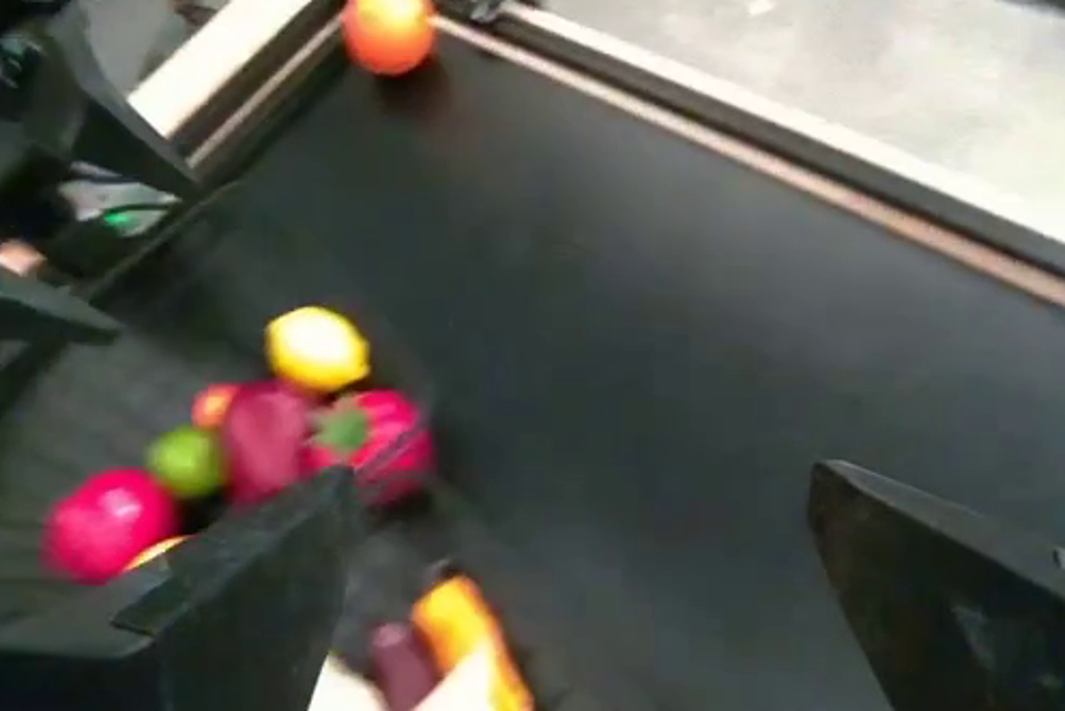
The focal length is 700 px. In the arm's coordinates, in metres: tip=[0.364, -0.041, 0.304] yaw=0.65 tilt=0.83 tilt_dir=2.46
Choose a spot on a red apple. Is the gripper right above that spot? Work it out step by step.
Red apple: pixel (119, 514)
Spot straight below the gripper: (693, 645)
Error right in the picture ≈ -0.339 m
Error up in the picture ≈ 0.076 m
Picture right, in the arm's axes = (cos(yaw), sin(yaw)) = (cos(0.65), sin(0.65)) = (0.796, 0.605)
Picture up, in the arm's axes = (-sin(yaw), cos(yaw)) = (-0.605, 0.796)
Move = error right × picture right + error up × picture up = -0.339 × (0.796, 0.605) + 0.076 × (-0.605, 0.796) = (-0.316, -0.145) m
Target = tip + move = (0.364, -0.041) + (-0.316, -0.145) = (0.048, -0.186) m
Distance to move = √((-0.316)² + (-0.145)²) = 0.348 m
Lined up (within 0.02 m)? 0.348 ≥ 0.02, so no
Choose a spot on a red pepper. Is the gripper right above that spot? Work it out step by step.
Red pepper: pixel (372, 437)
Spot straight below the gripper: (693, 645)
Error right in the picture ≈ -0.171 m
Error up in the picture ≈ 0.112 m
Picture right, in the arm's axes = (cos(yaw), sin(yaw)) = (cos(0.65), sin(0.65)) = (0.796, 0.605)
Picture up, in the arm's axes = (-sin(yaw), cos(yaw)) = (-0.605, 0.796)
Move = error right × picture right + error up × picture up = -0.171 × (0.796, 0.605) + 0.112 × (-0.605, 0.796) = (-0.204, -0.014) m
Target = tip + move = (0.364, -0.041) + (-0.204, -0.014) = (0.160, -0.055) m
Distance to move = √((-0.204)² + (-0.014)²) = 0.204 m
Lined up (within 0.02 m)? 0.204 ≥ 0.02, so no
